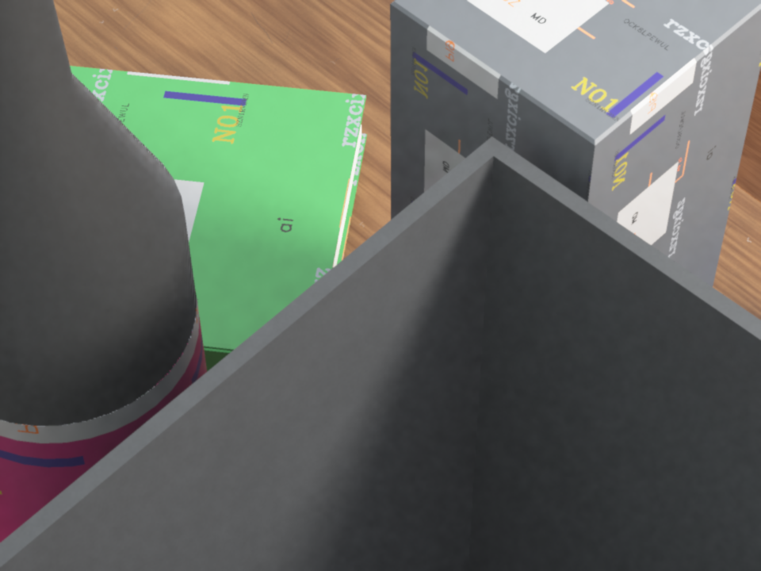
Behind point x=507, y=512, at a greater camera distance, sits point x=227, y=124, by 15.2 centimeters.
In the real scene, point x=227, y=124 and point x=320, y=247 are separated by 7.1 centimeters, point to point.
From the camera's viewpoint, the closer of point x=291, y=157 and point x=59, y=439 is point x=59, y=439.
